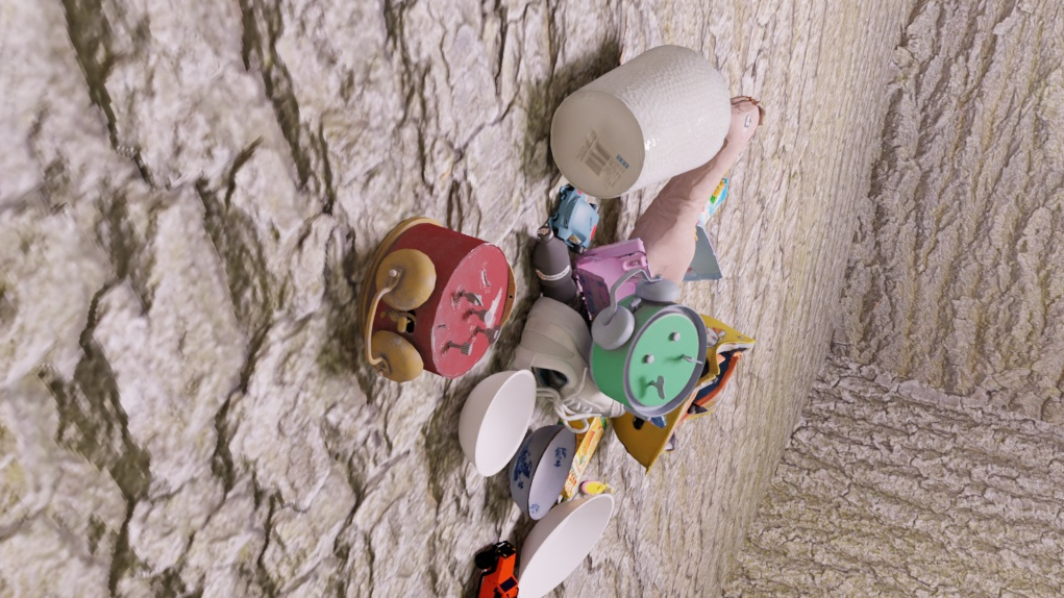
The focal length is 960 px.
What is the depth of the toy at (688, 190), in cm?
112.3
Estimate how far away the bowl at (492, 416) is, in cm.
93.8
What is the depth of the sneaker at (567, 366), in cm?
105.8
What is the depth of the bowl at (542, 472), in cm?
109.6
